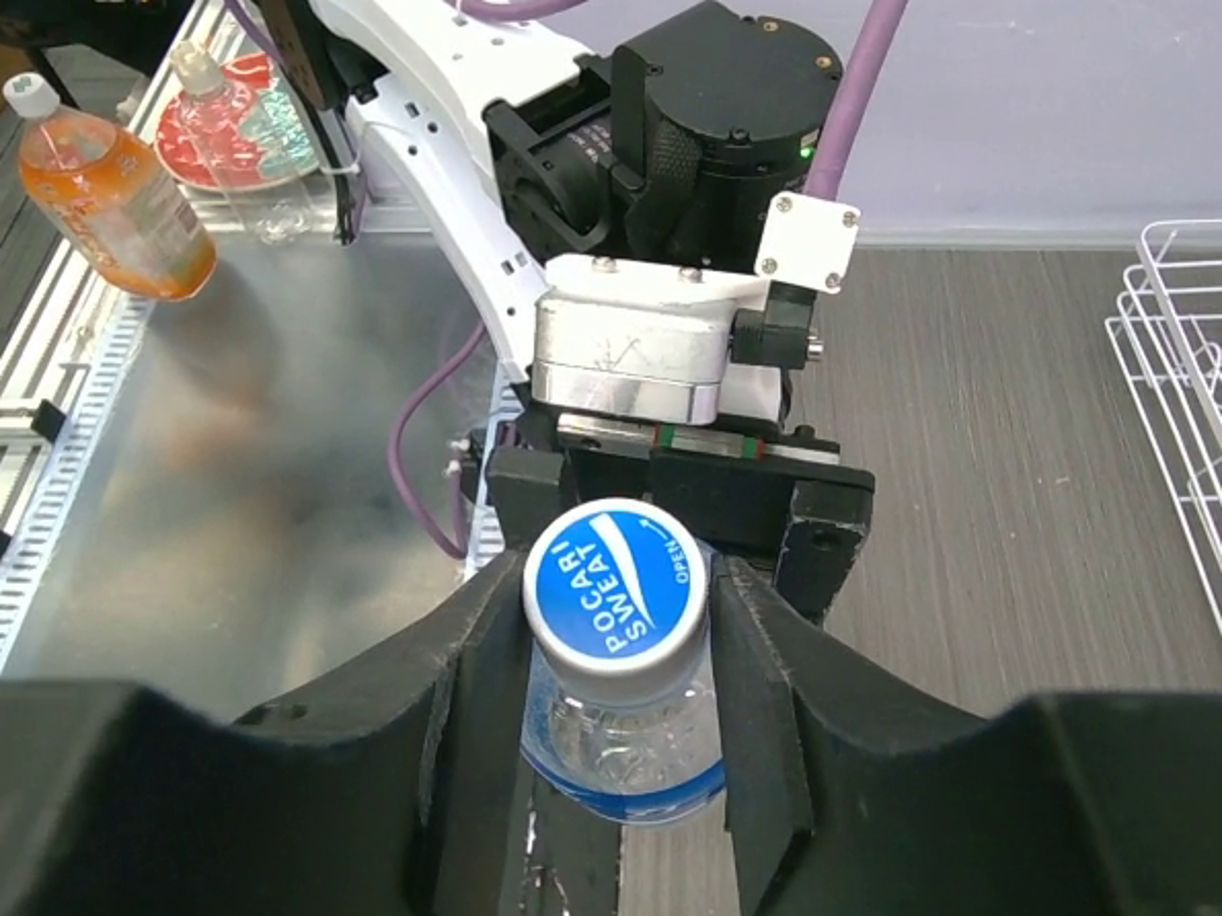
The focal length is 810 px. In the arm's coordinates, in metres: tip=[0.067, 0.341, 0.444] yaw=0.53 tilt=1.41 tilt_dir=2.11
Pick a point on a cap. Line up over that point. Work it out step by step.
Cap: at (615, 586)
Spot straight below the gripper: (618, 568)
Offset right in the picture ≈ 0.000 m
Offset up in the picture ≈ -0.013 m
Picture right, in the arm's axes = (cos(yaw), sin(yaw)) = (cos(0.53), sin(0.53)) = (0.863, 0.506)
Picture up, in the arm's axes = (-sin(yaw), cos(yaw)) = (-0.506, 0.863)
Move = offset right · picture right + offset up · picture up = 0.000 · (0.863, 0.506) + (-0.013) · (-0.506, 0.863) = (0.007, -0.011) m
Goal = tip + move = (0.067, 0.341) + (0.007, -0.011) = (0.074, 0.330) m
Length of the move = √(0.007² + (-0.011)²) = 0.013 m
Lined up before moving (within 0.02 m)? 0.013 < 0.02, so yes
